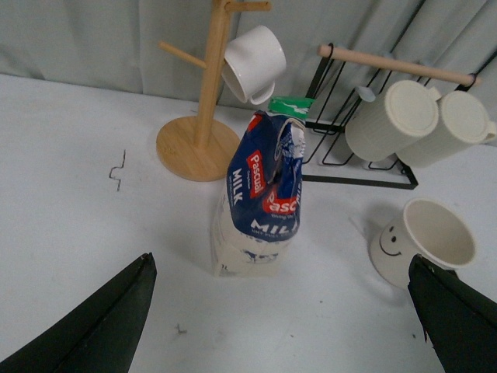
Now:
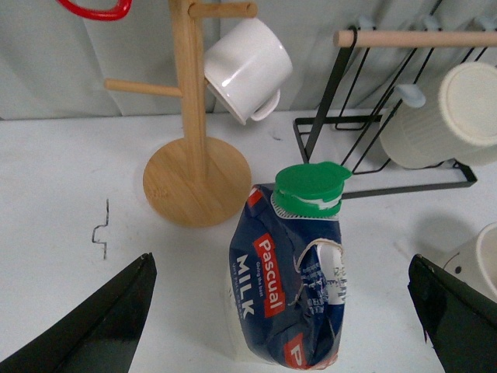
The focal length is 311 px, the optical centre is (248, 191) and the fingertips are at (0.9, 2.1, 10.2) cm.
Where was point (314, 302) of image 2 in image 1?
[286, 153]
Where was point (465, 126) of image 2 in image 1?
[402, 120]
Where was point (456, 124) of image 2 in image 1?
[395, 118]
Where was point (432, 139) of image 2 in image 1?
[380, 130]
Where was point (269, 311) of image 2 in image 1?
[253, 195]
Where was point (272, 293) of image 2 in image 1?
[256, 185]
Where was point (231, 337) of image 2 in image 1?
[216, 250]
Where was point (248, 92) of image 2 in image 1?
[253, 76]
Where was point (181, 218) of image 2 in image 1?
[184, 170]
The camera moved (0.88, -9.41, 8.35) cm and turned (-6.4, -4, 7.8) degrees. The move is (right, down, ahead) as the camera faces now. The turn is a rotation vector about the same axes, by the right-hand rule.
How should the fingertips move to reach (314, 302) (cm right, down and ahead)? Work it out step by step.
Match in image 1: (286, 153)
Lens distortion: small
Corrected for the turn = (286, 153) rotated by (6.4, 4, -7.8) degrees = (301, 110)
Parallax in y = 110 - 302 = -192 px
Pixels from centre = 110 - 191 = -81 px
Depth = (focal length · move down - pixels from centre · move ahead) / parallax = (311 · (-9.41) - (-81) · 8.35) / (-192) = (-2926.51 - (-676.35)) / (-192) = -2250.16 / (-192) = 11.7 cm
Right of the camera = (x - centre x) · depth / focal length = (314 - 248) · 11.7 / 311 = 2.5 cm
Down from the camera = (y - centre y) · depth / focal length = (302 - 191) · 11.7 / 311 = 4.2 cm
Offset = (right, down, depth) - fingertips = (2.5, 4.2, 11.7) - (0.9, 2.1, 10.2) = (1.6, 2.1, 1.5) cm
Would the fingertips close on that exact spot? no
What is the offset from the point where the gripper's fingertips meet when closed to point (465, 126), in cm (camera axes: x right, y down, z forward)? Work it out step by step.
Match in image 1: (402, 120)
Lens distortion: small
Corrected for the turn = (402, 120) rotated by (6.4, 4, -7.8) degrees = (422, 55)
Parallax in y = 55 - 126 = -71 px
Pixels from centre = 55 - 191 = -136 px
Depth = (focal length · move down - pixels from centre · move ahead) / parallax = (311 · (-9.41) - (-136) · 8.35) / (-71) = (-2926.51 - (-1135.6)) / (-71) = -1790.91 / (-71) = 25.2 cm
Right of the camera ≈ 17.8 cm
Down from the camera ≈ -5.3 cm
Offset = (right, down, depth) - fingertips = (17.8, -5.3, 25.2) - (0.9, 2.1, 10.2) = (16.9, -7.4, 15.0) cm
Would the fingertips close on that exact spot? no
